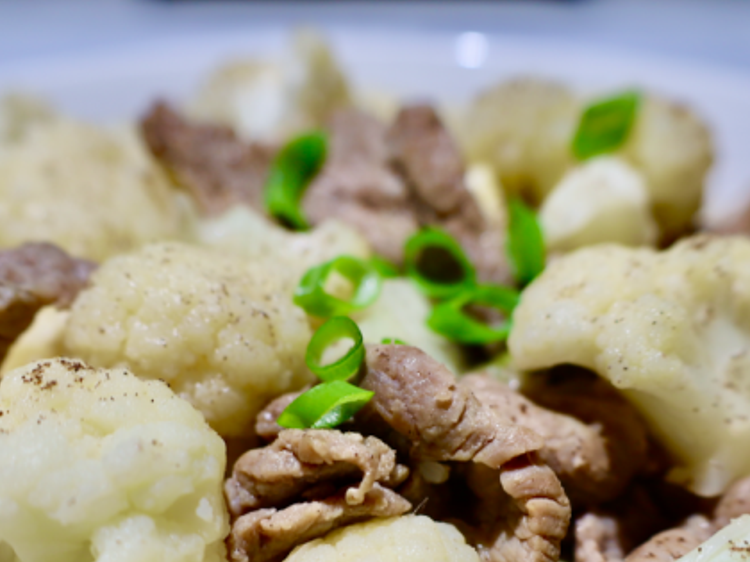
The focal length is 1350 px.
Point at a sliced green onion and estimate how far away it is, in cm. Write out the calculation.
Pixel: (293, 177)
Opposite edges: (279, 218), (315, 131)
Size in the image = √((315 - 279)² + (218 - 131)²) = 94 px
Physical size ≈ 1.8 cm
Distance from the camera = focal length · physical size / size in the image = 1350 · 1.8 / 94 = 25.9 cm
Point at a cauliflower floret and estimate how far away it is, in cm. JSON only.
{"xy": [79, 555], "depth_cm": 17.1}
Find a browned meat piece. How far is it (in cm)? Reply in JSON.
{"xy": [488, 459], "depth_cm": 17.8}
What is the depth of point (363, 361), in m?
0.188
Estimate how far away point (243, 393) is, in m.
0.191
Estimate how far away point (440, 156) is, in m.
0.245
